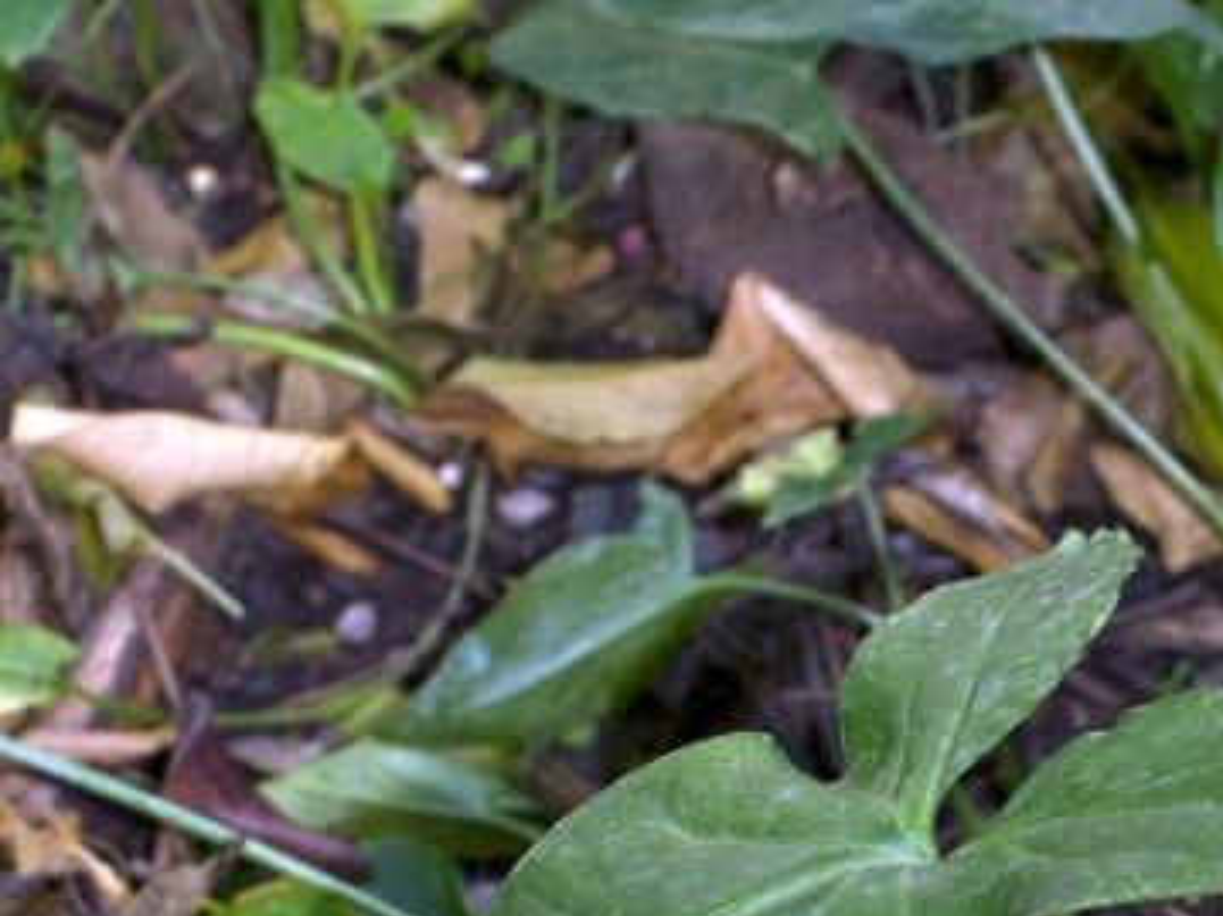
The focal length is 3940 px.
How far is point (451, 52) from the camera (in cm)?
90.7
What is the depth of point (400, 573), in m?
0.800
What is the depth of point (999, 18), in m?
0.659
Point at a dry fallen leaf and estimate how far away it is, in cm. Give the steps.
Position in the image: (679, 393)
Edges: (441, 427), (904, 366)
Apparent span = √((904 - 441)² + (427 - 366)²) = 467 px
Real span ≈ 9.6 cm
Distance = focal length × real span / apparent span = 3940 × 9.6 / 467 = 81.0 cm
